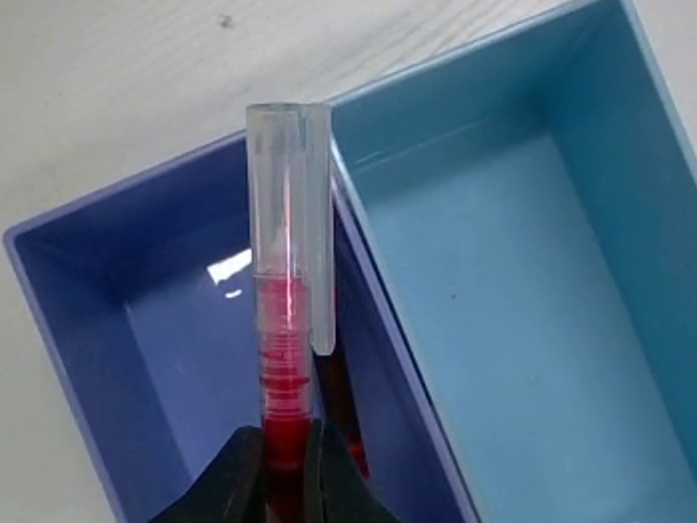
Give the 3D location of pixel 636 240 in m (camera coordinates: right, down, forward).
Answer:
(0.078, -0.005, 0.218)

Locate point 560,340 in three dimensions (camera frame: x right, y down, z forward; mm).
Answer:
(63, 24, 239)

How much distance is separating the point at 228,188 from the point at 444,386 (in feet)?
0.286

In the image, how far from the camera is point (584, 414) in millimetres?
236

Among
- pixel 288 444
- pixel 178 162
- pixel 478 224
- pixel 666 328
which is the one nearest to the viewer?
pixel 288 444

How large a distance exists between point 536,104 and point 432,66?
0.252ft

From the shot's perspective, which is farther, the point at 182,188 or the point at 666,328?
the point at 666,328

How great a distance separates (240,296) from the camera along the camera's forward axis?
23.9 centimetres

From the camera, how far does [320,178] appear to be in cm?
12.7

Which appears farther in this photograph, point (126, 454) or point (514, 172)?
point (514, 172)

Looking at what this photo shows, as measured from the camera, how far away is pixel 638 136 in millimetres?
196

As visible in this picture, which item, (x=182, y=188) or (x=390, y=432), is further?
(x=390, y=432)

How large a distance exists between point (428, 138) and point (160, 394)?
4.36 inches

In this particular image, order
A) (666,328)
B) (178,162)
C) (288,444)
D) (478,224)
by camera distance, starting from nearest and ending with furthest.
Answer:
1. (288,444)
2. (178,162)
3. (666,328)
4. (478,224)

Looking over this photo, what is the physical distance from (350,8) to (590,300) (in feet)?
0.380

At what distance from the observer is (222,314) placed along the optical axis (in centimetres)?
23.8

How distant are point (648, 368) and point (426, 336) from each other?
67 mm

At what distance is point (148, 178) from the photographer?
17.3cm

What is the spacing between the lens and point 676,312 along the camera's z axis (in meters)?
0.209

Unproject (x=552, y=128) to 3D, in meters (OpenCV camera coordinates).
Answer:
(0.061, -0.039, 0.244)

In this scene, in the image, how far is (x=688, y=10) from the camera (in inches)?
9.99

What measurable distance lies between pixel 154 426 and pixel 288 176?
4.59 inches

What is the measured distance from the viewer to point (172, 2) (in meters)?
0.253
